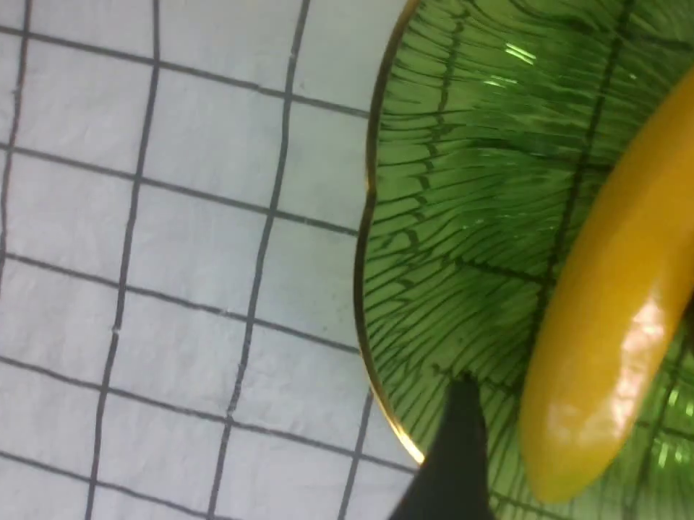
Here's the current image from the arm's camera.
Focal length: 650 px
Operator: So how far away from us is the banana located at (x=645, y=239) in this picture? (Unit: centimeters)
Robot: 14.9
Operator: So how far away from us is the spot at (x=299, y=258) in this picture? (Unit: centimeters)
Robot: 22.8
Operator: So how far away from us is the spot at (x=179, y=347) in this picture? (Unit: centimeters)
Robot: 24.2
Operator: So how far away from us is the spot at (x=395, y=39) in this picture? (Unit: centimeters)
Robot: 17.8
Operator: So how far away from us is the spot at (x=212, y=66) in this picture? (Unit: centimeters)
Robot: 22.5
